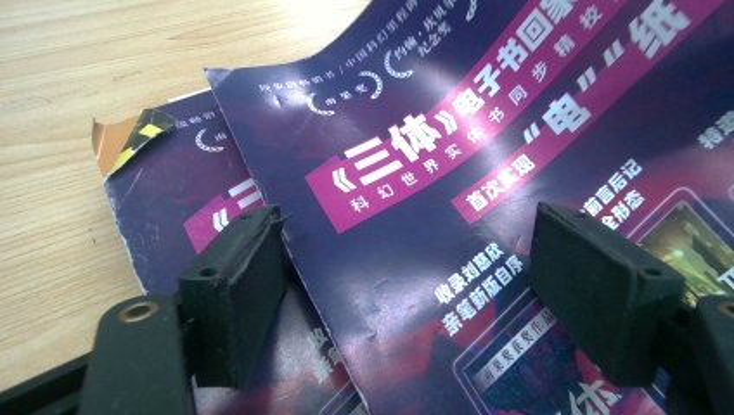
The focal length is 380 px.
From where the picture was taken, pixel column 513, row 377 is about 0.079 m away.
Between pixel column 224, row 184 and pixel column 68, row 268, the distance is 0.072 m.
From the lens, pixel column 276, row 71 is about 0.137 m away.
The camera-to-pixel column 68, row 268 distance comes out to 0.131 m.
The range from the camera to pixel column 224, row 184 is 0.110 m.
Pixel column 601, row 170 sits 0.105 m from the camera.
